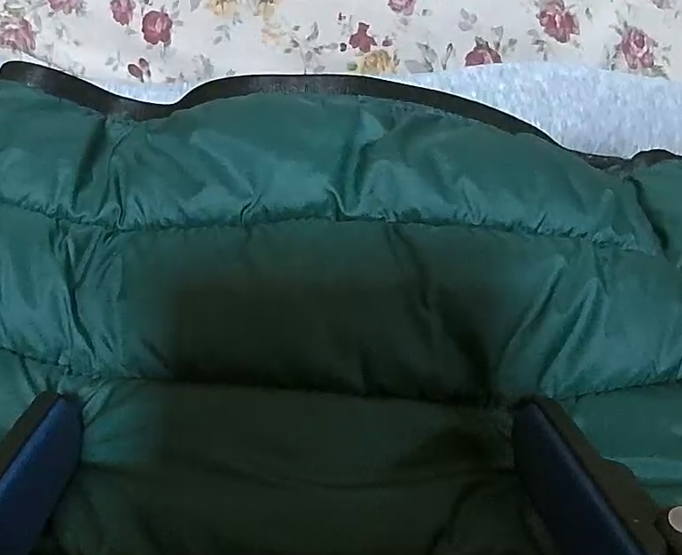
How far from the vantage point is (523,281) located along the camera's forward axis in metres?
0.11

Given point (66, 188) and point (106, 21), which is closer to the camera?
point (66, 188)

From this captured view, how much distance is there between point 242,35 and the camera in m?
0.28

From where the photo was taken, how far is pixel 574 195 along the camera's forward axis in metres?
0.13

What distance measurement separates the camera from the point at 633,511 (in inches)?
2.71

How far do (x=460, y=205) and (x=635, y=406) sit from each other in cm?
6.1

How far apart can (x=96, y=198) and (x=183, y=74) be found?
188mm

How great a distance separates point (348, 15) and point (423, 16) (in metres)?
0.04

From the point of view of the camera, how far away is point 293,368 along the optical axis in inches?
4.05

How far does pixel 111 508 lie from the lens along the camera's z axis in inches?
3.57

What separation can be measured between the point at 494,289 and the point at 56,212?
0.10 metres

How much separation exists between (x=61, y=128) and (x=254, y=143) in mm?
55

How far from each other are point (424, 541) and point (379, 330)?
0.134 ft

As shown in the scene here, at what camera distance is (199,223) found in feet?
0.38

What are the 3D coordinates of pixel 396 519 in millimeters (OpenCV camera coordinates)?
(11, 43, 92)

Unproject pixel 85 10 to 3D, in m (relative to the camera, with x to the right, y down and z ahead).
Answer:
(-0.146, -0.155, 0.265)

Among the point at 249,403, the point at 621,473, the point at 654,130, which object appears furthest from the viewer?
the point at 654,130

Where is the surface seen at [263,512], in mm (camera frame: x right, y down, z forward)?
(-13, 42, 90)

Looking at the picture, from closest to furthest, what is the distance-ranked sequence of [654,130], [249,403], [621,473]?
[621,473], [249,403], [654,130]

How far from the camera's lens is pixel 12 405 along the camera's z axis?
9.8 centimetres

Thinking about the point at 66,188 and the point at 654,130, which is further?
the point at 654,130

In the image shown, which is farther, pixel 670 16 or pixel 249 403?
pixel 670 16

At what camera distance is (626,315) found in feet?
0.37
